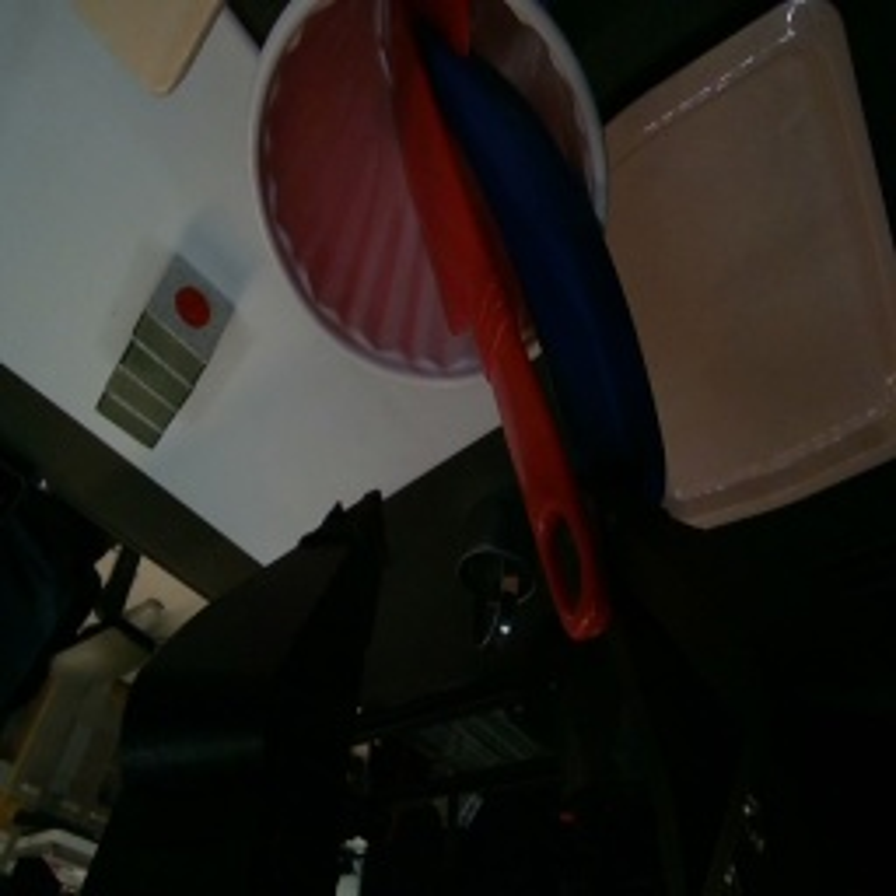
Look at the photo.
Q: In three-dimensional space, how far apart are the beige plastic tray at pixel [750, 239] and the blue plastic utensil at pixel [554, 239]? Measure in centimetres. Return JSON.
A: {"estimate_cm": 16.4}
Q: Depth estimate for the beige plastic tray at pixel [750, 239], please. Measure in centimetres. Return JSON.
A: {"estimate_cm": 24.7}
